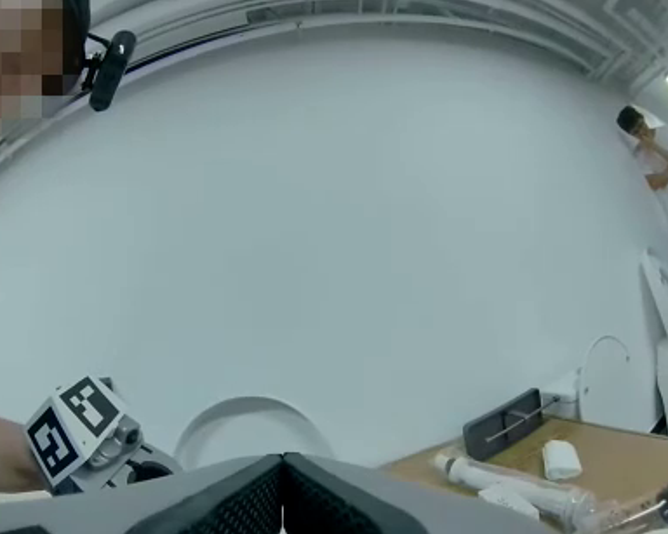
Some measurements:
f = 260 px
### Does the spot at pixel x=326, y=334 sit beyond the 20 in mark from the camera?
Yes.

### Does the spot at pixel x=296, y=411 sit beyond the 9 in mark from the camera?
Yes.

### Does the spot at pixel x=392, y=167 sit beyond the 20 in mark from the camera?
Yes.

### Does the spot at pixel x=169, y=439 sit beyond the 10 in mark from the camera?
Yes.

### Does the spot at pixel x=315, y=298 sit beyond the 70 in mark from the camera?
No.

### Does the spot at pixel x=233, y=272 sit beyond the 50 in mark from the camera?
No.

